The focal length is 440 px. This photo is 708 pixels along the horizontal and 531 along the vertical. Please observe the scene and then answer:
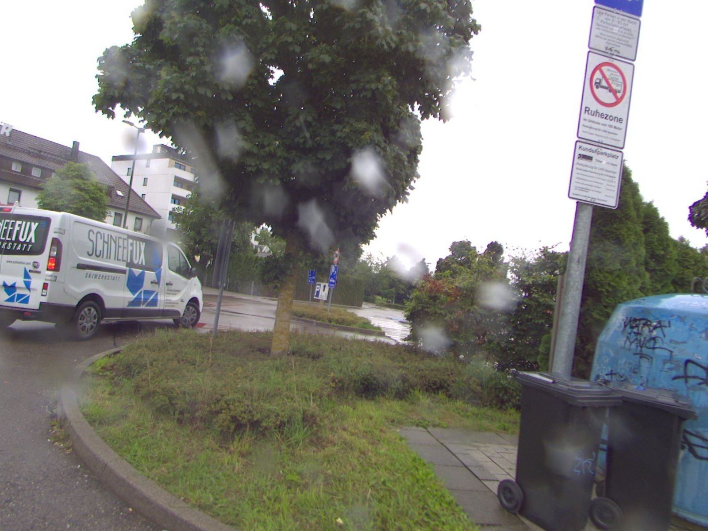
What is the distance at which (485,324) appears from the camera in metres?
7.97

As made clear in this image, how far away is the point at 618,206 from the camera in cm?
467

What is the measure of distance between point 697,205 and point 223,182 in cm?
1106

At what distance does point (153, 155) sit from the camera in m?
74.6

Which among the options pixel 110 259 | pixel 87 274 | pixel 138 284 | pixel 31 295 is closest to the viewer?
pixel 31 295

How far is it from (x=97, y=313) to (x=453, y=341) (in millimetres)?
6394

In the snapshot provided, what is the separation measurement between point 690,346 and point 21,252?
26.3 ft

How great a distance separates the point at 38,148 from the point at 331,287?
146 ft

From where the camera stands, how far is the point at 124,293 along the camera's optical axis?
25.8ft

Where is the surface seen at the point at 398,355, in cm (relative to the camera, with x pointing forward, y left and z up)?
(746, -75, -148)

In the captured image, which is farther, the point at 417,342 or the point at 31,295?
the point at 417,342

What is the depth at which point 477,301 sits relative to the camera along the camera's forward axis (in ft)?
28.2

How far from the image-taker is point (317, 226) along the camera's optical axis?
19.1ft

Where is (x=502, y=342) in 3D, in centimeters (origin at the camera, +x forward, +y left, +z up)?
(773, -258, -129)

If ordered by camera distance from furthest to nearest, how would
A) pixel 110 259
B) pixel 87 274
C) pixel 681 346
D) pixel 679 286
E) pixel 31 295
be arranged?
pixel 110 259
pixel 87 274
pixel 31 295
pixel 679 286
pixel 681 346

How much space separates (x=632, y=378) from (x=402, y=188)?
9.99ft

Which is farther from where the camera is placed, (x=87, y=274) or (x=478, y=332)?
(x=478, y=332)

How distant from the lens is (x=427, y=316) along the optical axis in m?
9.95

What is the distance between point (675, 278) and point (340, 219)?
12.7 ft

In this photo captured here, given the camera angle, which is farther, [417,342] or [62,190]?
[62,190]

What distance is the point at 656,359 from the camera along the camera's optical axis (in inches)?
132

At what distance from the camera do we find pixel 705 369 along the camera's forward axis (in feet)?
10.3

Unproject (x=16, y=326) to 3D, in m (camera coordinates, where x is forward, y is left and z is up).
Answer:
(7.53, 6.05, -1.06)
